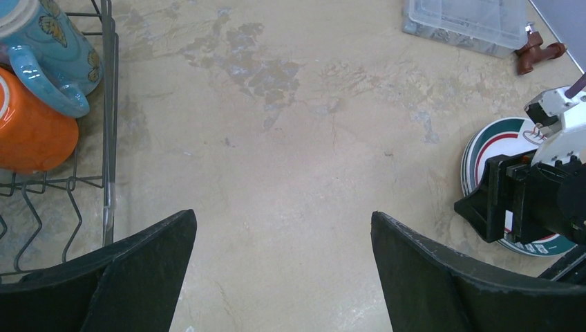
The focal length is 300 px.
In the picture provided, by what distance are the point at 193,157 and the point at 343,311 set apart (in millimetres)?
272

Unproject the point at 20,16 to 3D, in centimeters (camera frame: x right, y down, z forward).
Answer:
(-23.5, -12.8, 25.2)

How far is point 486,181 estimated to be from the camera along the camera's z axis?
33.6 cm

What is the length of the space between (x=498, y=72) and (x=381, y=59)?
0.710 feet

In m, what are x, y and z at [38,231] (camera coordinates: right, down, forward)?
(-0.294, 0.073, 0.335)

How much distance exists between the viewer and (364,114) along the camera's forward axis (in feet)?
1.458

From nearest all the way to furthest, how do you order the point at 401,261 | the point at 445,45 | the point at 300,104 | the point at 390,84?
1. the point at 401,261
2. the point at 300,104
3. the point at 390,84
4. the point at 445,45

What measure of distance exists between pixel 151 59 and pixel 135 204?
20.1 centimetres

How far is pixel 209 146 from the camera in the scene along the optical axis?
393 millimetres

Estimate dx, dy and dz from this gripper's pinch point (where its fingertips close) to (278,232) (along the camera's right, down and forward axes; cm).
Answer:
(-1.6, 5.8, 23.3)

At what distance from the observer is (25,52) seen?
0.854 feet

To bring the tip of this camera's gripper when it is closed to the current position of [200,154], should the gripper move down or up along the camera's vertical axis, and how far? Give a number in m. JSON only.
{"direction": "up", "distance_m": 0.041}

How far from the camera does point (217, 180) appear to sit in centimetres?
38.4

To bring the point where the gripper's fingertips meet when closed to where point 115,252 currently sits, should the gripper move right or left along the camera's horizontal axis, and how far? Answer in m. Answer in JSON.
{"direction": "left", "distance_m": 0.049}

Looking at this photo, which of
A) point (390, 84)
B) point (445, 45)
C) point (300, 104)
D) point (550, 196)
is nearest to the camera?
point (550, 196)

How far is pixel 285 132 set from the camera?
41.6 centimetres

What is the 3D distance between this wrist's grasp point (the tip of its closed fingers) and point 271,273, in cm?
24.5

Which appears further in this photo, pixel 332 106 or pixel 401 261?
pixel 332 106

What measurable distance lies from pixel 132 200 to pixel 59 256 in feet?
0.313

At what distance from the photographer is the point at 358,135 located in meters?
0.434

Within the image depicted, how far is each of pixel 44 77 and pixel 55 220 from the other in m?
0.168

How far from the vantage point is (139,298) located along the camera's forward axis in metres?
0.094

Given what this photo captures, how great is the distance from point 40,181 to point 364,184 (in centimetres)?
40.0

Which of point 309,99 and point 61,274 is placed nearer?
point 61,274

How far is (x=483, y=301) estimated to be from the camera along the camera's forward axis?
2.36 inches

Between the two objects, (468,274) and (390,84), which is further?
(390,84)

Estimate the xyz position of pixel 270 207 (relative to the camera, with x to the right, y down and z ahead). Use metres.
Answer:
(-0.034, 0.052, 0.387)
